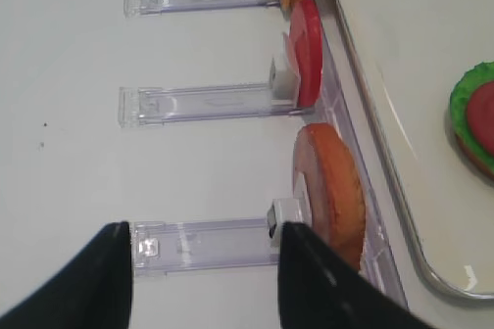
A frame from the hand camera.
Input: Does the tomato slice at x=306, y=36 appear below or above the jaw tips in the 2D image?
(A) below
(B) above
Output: (B)
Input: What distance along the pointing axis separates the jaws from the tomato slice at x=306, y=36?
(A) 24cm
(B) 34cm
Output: (A)
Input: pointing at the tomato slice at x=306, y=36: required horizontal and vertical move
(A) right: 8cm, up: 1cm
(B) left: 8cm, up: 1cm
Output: (A)
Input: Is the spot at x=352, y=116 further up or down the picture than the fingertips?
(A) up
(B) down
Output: (A)
